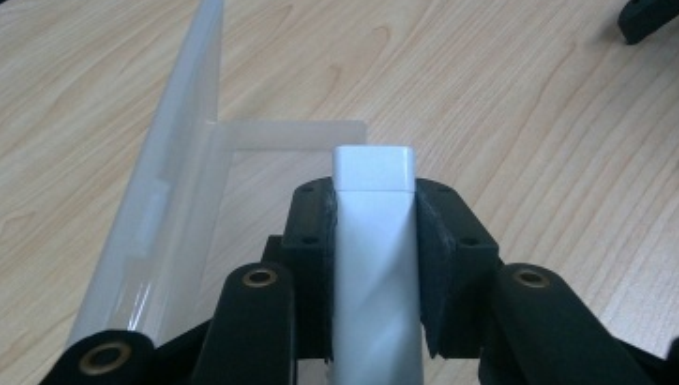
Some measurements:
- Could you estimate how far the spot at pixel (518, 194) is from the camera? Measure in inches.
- roughly 7.1 in
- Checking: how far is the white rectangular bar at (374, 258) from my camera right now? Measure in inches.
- roughly 3.1 in
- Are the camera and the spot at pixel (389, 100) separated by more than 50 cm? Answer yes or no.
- no
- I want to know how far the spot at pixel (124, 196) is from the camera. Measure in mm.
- roughly 95 mm
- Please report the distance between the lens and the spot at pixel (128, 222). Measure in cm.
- roughly 9.1 cm
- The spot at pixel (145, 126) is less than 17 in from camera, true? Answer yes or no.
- yes
